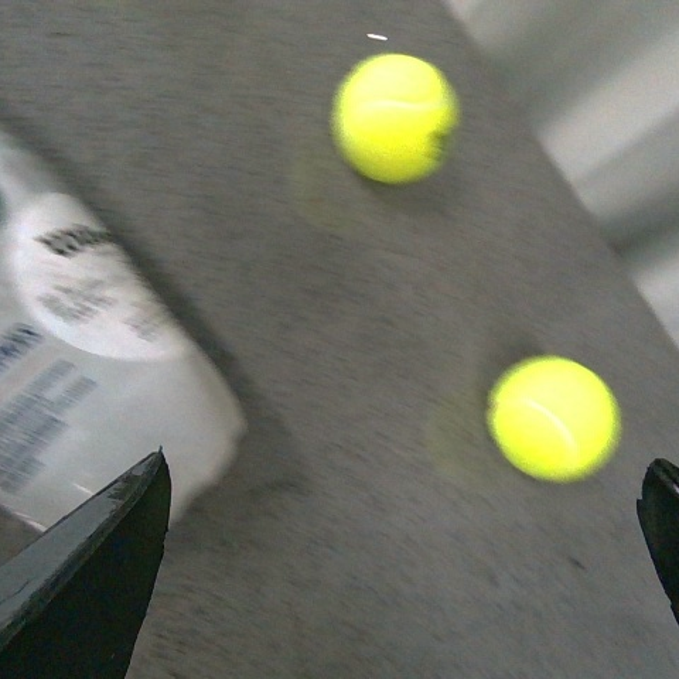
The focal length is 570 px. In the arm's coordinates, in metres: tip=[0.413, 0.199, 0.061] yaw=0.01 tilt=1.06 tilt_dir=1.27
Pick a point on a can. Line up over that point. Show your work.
Can: at (26, 354)
Spot straight below the gripper: (176, 552)
Offset right in the image: about -0.068 m
Offset up in the image: about 0.046 m
Image right, in the arm's axes = (cos(yaw), sin(yaw)) = (cos(0.01), sin(0.01)) = (1.000, 0.010)
Image up, in the arm's axes = (-sin(yaw), cos(yaw)) = (-0.010, 1.000)
Move = offset right * image right + offset up * image up = -0.068 * (1.000, 0.010) + 0.046 * (-0.010, 1.000) = (-0.068, 0.045) m
New position = tip + move = (0.413, 0.199) + (-0.068, 0.045) = (0.345, 0.244) m
Length of the move = sqrt((-0.068)^2 + 0.045^2) = 0.082 m
Already lined up (within 0.02 m)? 0.082 >= 0.02, so no
